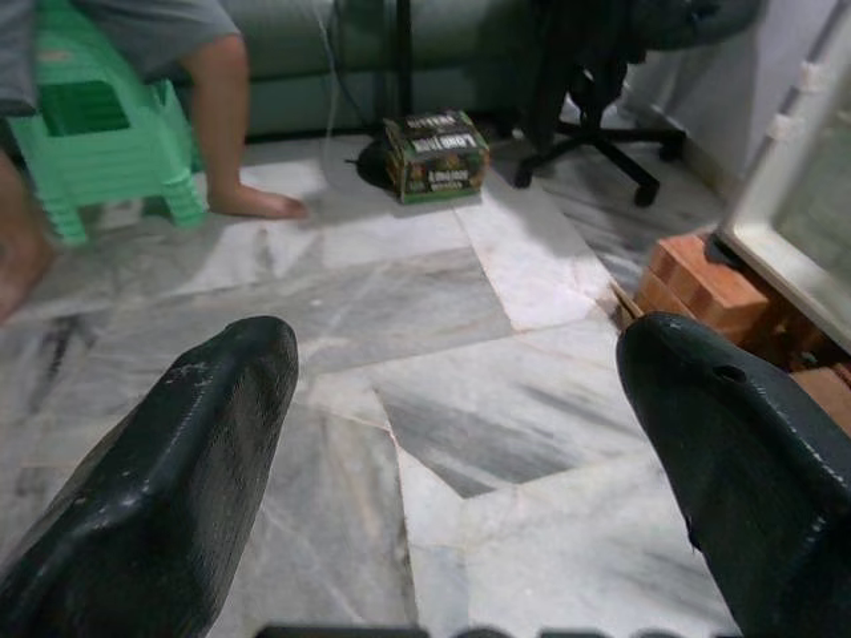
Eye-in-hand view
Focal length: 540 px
**Question:** If the photo were mistakenly rotated 180 degrees and then flipped left-to-right, which side of centre would the brown block seen at (720, 295) be on, left or right?
**Answer:** right

**Question:** Viewed in portrait after an anticlockwise quarter-turn, does the brown block seen at (720, 295) lie toward the bottom or top?
**Answer:** top

